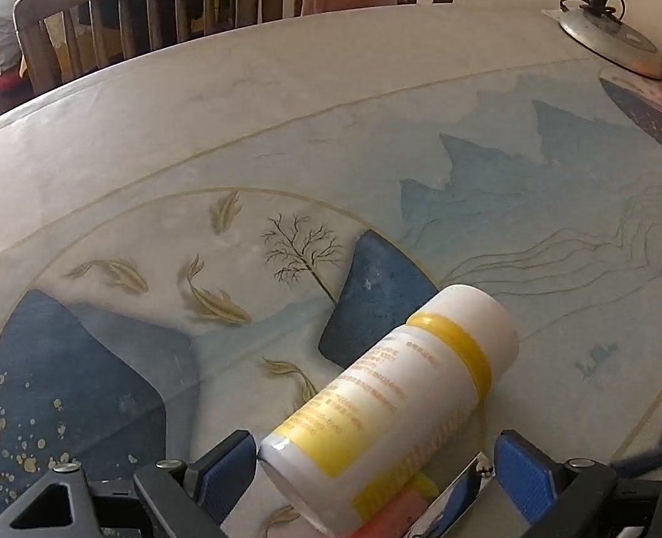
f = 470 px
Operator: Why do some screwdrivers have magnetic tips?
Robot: A magnetic tip holds steel screws in place so they don't fall off while you line them up.
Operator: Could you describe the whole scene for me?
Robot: A white and yellow container lies on its side on a pale table decorated with blue mountain shapes, golden fish and a bare tree. The two dark jaws of a gripper reach in from the bottom of the view. Wooden chair backs stand beyond the table's far edge, and the base of some object sits at the upper right.
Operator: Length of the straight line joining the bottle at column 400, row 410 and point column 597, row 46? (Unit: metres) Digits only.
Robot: 0.614
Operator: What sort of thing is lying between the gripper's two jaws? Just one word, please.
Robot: Bottle
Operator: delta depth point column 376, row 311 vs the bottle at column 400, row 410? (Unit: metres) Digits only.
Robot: 0.077
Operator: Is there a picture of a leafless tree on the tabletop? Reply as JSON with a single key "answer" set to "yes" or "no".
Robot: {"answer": "yes"}
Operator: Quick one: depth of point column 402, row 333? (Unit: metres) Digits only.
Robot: 0.170
